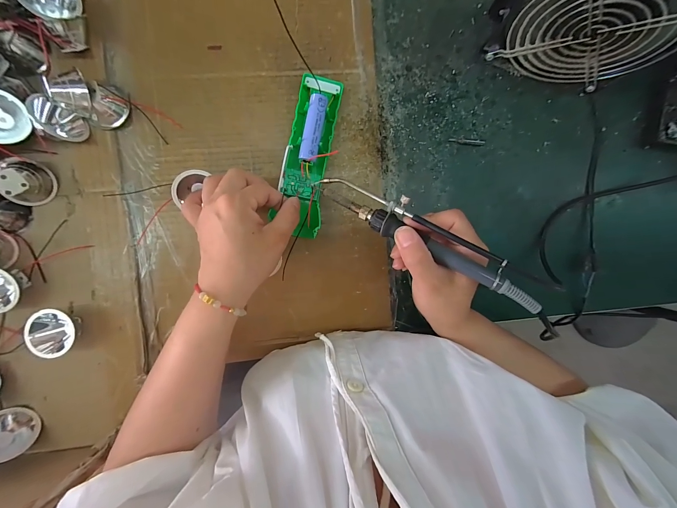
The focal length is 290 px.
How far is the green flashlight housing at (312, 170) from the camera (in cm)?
28.4
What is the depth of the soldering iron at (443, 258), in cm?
23.6
